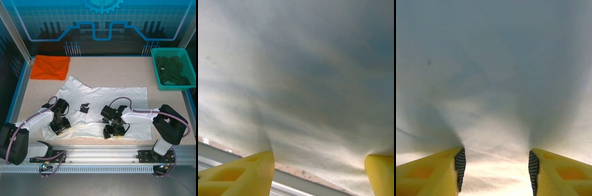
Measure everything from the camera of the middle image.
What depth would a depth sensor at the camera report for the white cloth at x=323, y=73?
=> 6.2 cm.
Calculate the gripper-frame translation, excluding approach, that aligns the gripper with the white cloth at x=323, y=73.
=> 0.0 cm to the right / 5.4 cm up.
